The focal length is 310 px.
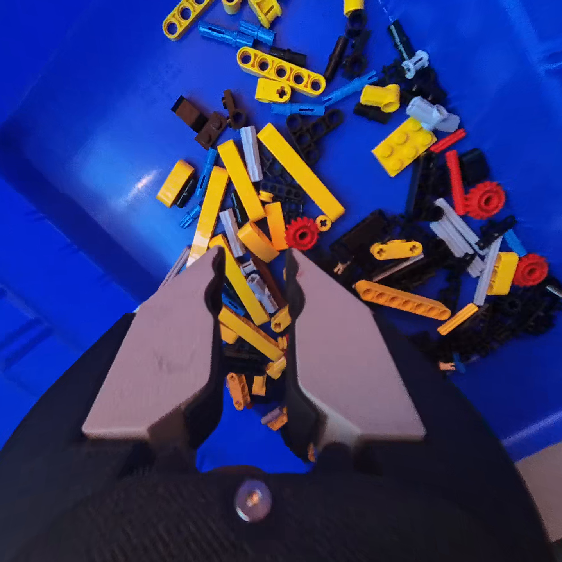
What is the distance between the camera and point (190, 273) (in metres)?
0.109

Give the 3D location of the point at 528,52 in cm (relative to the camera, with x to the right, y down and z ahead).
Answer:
(7.3, -6.9, 10.1)

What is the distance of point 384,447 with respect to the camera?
0.208ft

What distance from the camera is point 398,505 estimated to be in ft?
0.168

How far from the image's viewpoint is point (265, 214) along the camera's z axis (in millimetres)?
154

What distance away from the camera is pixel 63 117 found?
0.462 ft

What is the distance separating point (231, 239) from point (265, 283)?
3.0cm

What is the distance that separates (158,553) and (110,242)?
0.154 meters

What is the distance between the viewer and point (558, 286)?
170mm

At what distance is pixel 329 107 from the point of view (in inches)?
5.67

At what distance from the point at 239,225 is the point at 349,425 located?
11.7 cm

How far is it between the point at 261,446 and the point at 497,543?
0.160 m

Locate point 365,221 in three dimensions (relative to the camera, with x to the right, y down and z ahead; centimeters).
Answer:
(4.0, -3.0, 15.9)

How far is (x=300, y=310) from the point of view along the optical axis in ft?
0.333

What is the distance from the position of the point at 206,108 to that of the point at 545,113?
0.419 ft

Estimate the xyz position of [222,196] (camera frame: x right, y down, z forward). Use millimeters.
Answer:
(-29, -42, 153)

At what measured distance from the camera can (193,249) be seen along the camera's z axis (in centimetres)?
15.8

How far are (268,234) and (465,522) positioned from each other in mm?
133
